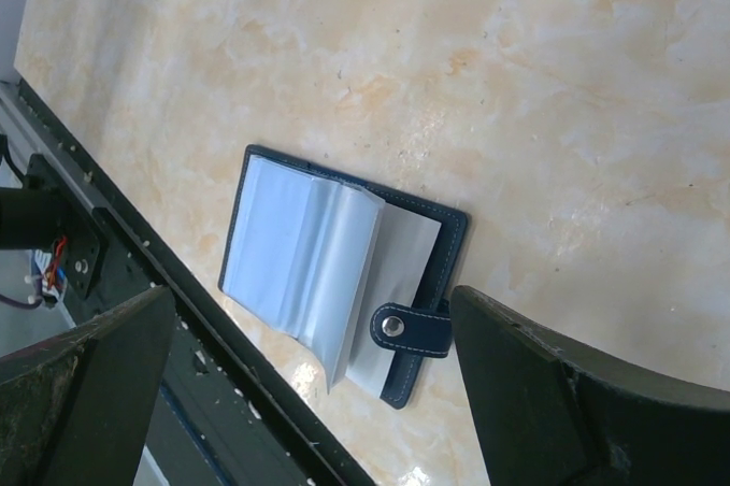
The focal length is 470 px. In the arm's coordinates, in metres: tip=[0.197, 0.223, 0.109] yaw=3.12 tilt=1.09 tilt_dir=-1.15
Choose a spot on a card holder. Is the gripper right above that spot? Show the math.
Card holder: at (410, 329)
Spot straight below the gripper: (435, 284)
Gap right in the picture ≈ -0.004 m
Gap up in the picture ≈ -0.019 m
Picture right, in the arm's axes = (cos(yaw), sin(yaw)) = (cos(3.12), sin(3.12)) = (-1.000, 0.022)
Picture up, in the arm's axes = (-sin(yaw), cos(yaw)) = (-0.022, -1.000)
Move = gap right × picture right + gap up × picture up = -0.004 × (-1.000, 0.022) + (-0.019) × (-0.022, -1.000) = (0.004, 0.019) m
Target = tip + move = (0.197, 0.223) + (0.004, 0.019) = (0.201, 0.242) m
Length of the move = √(0.004² + 0.019²) = 0.019 m
Lined up (within 0.02 m)? 0.019 < 0.02, so yes
